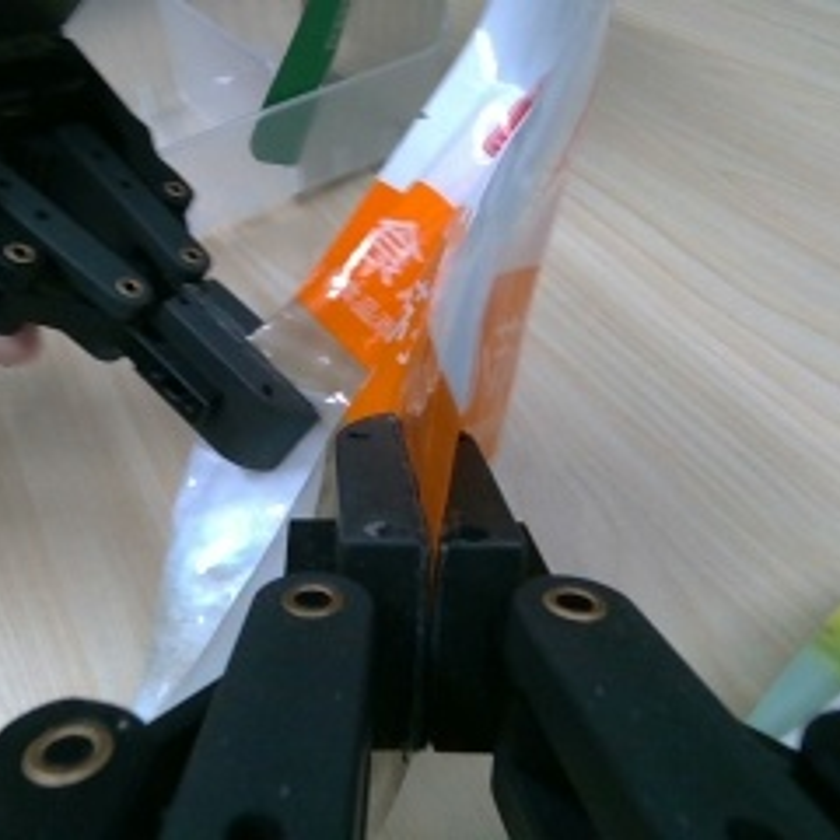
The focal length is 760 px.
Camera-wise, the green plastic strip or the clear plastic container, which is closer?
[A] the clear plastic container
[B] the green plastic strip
B
